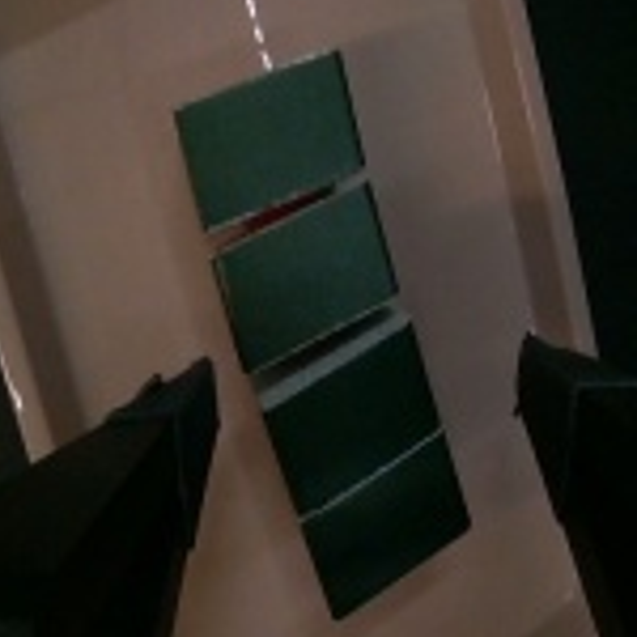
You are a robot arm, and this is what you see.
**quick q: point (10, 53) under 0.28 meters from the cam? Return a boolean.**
True

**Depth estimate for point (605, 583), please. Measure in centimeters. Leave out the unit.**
11.3

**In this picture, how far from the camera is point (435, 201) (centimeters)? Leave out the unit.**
18.7

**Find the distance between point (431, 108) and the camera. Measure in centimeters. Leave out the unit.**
18.5

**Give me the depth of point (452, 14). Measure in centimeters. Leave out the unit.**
18.4

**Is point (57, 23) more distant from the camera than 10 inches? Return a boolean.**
False

